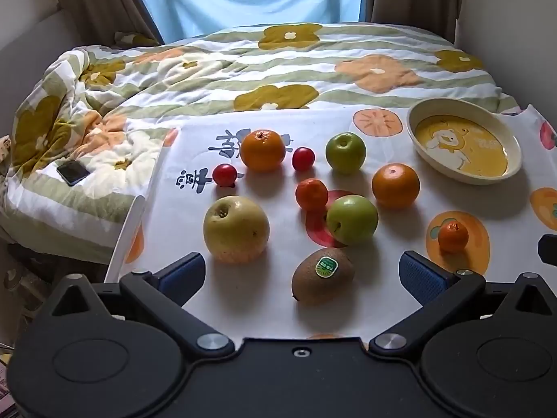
<question>Would shoving the dark phone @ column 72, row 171 leftward bring it closer to the middle of the picture?
1) no
2) yes</question>
<answer>1</answer>
<question>In image pixels, stepping by dx = x of the dark phone minus x of the brown kiwi moves you which way, left or right?
1) left
2) right</question>
<answer>1</answer>
<question>If a fog effect that thickens with distance were added to this image, which of the brown kiwi or the dark phone would look more washed out?
1) the dark phone
2) the brown kiwi</question>
<answer>1</answer>
<question>For an observer way out past the brown kiwi and the dark phone, facing the camera, which would be the background object, the dark phone or the brown kiwi?
1) the dark phone
2) the brown kiwi</question>
<answer>2</answer>
